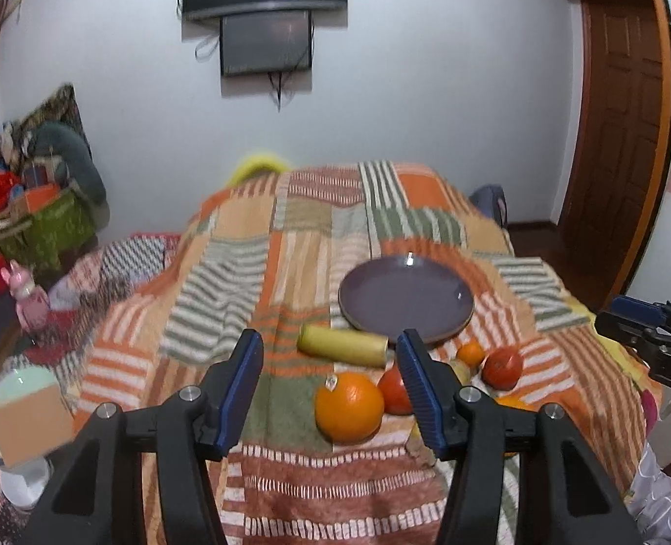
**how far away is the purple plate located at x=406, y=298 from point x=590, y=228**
207cm.

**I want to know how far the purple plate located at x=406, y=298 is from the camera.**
43cm.

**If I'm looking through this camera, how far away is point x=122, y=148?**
111cm.

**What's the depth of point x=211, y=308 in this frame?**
40cm.

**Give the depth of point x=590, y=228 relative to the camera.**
155cm.

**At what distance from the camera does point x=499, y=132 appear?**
147cm.

